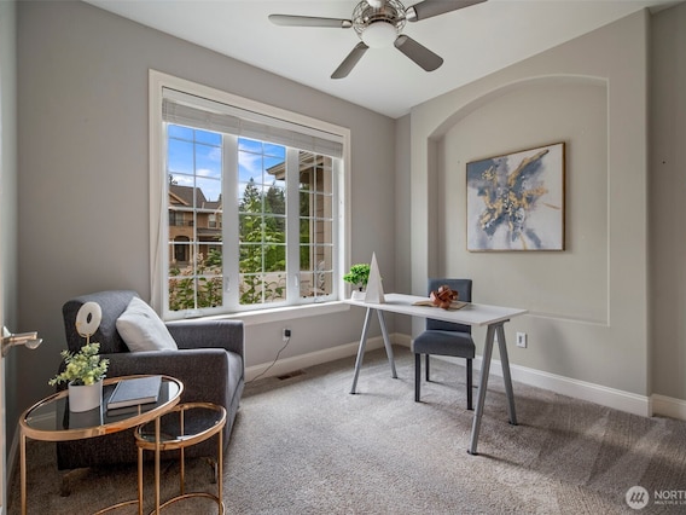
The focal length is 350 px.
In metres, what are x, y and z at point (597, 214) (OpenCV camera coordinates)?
(1.98, -0.33, 2.64)

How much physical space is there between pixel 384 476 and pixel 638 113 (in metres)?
2.88

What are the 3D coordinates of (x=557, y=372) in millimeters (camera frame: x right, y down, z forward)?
(1779, 956, 2821)

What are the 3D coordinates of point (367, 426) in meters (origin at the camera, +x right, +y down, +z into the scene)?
(0.17, 1.11, 2.28)

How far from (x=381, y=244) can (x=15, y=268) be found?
3.14m

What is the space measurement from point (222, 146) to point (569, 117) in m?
2.91

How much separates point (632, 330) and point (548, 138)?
164 cm

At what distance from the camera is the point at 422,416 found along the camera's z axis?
2.40m

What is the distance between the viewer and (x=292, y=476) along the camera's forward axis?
178 centimetres

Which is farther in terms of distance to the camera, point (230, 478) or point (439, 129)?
point (439, 129)

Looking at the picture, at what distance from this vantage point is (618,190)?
2472 mm

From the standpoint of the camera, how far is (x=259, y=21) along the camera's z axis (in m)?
2.45

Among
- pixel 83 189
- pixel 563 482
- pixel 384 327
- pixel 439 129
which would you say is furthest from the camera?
pixel 439 129

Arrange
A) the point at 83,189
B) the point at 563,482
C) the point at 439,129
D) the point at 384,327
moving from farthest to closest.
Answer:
the point at 439,129 → the point at 384,327 → the point at 83,189 → the point at 563,482

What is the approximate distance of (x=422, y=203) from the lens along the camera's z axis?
12.4 feet

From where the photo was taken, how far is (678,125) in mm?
2288

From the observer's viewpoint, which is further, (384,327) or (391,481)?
(384,327)

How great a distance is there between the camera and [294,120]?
3.32 m

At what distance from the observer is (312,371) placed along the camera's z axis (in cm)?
327

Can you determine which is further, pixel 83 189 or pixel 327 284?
pixel 327 284

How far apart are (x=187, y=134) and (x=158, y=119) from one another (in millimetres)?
277

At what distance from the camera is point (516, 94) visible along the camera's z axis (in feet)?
10.2

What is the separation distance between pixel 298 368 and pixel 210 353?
171cm
